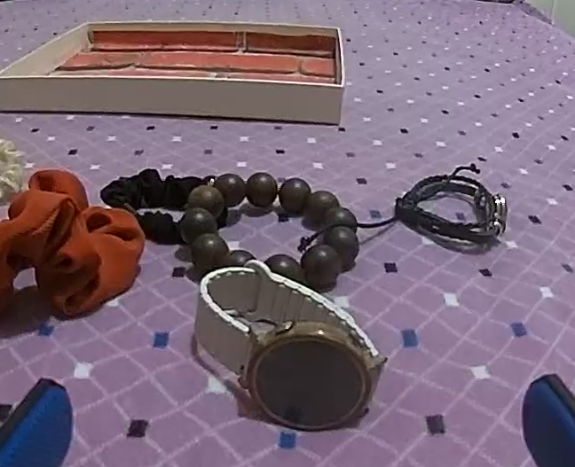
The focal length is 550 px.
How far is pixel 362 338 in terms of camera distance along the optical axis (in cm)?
20.4

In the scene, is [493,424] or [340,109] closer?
[493,424]

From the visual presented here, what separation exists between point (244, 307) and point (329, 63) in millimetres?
450

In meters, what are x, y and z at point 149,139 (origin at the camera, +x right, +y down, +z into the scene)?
(-0.110, -0.074, 0.421)

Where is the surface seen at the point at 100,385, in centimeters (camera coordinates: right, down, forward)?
(-7.2, 5.9, 19.8)

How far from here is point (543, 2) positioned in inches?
49.09

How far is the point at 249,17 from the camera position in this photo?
2.842 ft

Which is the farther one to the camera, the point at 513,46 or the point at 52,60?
the point at 513,46

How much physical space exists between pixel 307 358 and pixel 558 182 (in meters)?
0.290

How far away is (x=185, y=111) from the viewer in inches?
18.10

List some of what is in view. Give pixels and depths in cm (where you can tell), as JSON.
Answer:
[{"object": "dark bead bracelet", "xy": [271, 228]}, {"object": "white-strapped watch", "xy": [293, 346], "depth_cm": 18.1}, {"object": "black cord bracelet", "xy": [453, 208]}]

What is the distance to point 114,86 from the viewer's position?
1.482ft

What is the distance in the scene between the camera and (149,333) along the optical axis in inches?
8.98

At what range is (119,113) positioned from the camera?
467 mm

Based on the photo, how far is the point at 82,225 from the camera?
0.232m

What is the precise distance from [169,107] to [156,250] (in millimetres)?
213

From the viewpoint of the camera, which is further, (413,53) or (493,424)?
(413,53)

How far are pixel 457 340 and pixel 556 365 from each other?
0.047 metres
